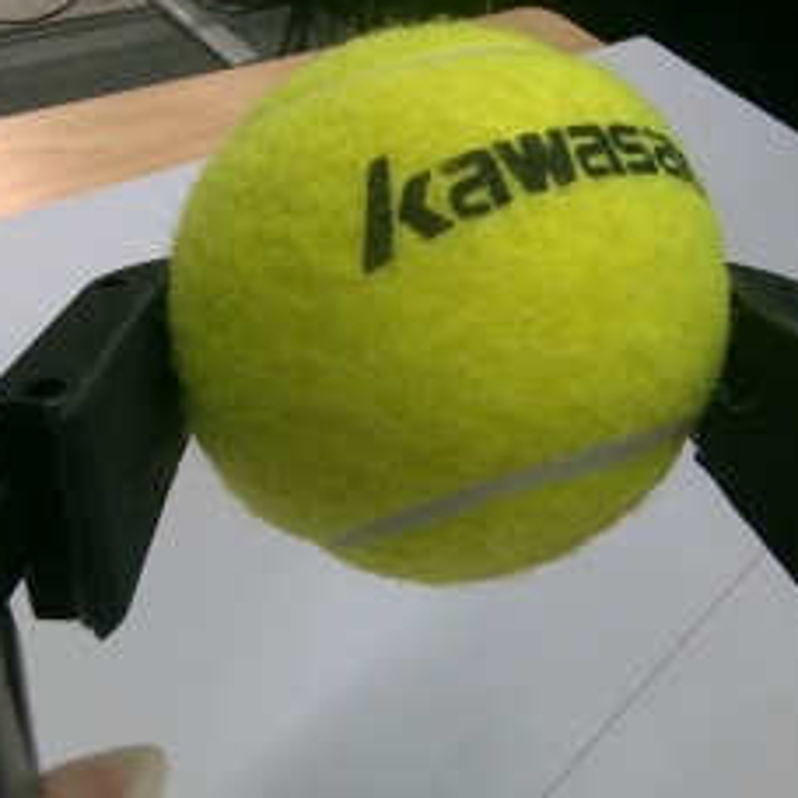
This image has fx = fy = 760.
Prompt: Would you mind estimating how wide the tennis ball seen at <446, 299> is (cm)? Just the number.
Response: 6.3

